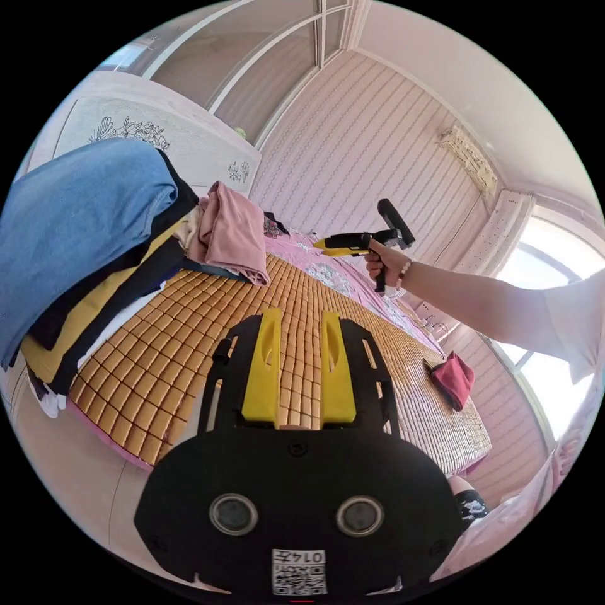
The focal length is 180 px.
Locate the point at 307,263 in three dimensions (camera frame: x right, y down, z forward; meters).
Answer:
(0.019, -0.265, 1.037)

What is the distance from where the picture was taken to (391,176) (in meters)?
1.48

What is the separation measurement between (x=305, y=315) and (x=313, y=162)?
180.3 cm

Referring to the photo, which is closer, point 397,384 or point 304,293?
point 397,384

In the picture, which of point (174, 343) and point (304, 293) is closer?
point (174, 343)

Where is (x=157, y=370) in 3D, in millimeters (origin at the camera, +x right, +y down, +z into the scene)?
(-228, 97, 207)

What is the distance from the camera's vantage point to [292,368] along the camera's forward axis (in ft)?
1.18

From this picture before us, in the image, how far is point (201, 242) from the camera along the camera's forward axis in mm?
404

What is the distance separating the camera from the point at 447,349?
1627 millimetres

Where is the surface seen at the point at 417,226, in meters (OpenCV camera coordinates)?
(1.330, -0.961, 1.712)

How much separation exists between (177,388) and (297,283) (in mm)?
577

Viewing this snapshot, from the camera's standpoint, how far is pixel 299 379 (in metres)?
0.35

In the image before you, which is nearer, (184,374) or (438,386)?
(184,374)

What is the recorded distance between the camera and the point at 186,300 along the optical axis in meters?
0.34

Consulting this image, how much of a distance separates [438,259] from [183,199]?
102.16 inches

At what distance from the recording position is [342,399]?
6.6 centimetres

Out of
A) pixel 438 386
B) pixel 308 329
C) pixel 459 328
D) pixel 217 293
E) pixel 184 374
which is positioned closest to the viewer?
pixel 184 374

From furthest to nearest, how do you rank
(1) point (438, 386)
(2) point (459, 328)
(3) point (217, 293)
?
(2) point (459, 328) → (1) point (438, 386) → (3) point (217, 293)

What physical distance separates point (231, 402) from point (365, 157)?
7.264 ft

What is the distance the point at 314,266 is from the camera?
105.4cm

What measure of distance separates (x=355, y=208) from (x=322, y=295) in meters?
1.46

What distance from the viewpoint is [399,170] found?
1.42 meters

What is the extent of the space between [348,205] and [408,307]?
1279 millimetres
